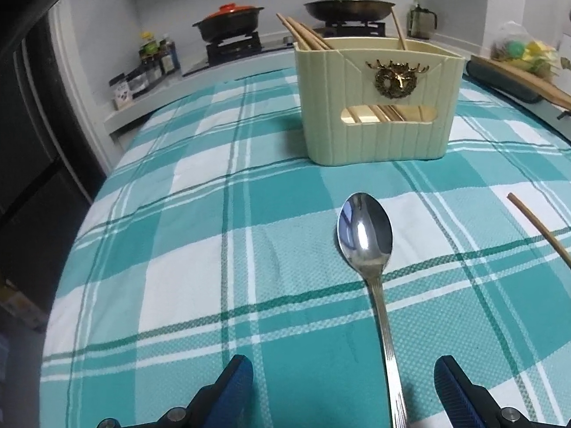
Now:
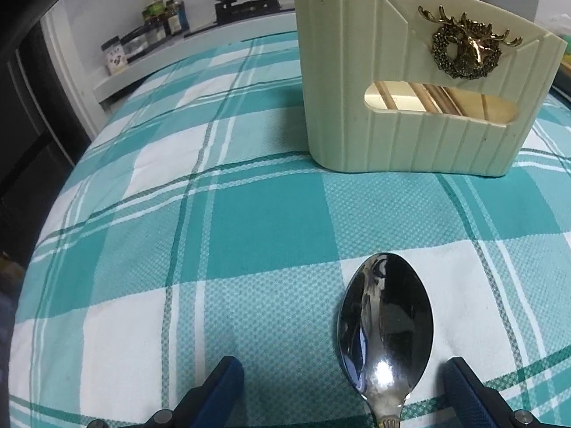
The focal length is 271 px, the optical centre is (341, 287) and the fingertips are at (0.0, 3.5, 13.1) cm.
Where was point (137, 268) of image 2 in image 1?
[195, 228]
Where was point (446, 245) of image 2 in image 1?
[398, 196]
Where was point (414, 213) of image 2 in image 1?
[377, 182]
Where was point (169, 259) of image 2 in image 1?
[221, 218]
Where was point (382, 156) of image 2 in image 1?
[355, 153]
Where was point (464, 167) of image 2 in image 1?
[409, 154]
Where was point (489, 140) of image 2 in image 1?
[422, 133]
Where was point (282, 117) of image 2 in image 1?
[285, 137]
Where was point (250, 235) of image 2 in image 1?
[277, 201]
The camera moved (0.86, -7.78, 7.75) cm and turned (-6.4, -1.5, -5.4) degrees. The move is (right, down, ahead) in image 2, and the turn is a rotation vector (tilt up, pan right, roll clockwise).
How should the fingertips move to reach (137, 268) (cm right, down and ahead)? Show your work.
Match in image 1: (195, 228)
Lens distortion: too large to triangulate
Estimated depth ≈ 13.6 cm
Right of the camera ≈ -13.0 cm
Down from the camera ≈ -1.2 cm
Offset = (right, down, depth) − fingertips = (-13.0, -1.2, 13.6) − (0.0, 3.5, 13.1) = (-13.0, -4.7, 0.5) cm
Between the fingers? no
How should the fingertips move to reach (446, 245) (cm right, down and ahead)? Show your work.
Match in image 1: (398, 196)
Lens distortion: too large to triangulate
Estimated depth ≈ 14.0 cm
Right of the camera ≈ 5.8 cm
Down from the camera ≈ -2.3 cm
Offset = (right, down, depth) − fingertips = (5.8, -2.3, 14.0) − (0.0, 3.5, 13.1) = (5.8, -5.8, 0.9) cm
Between the fingers? no
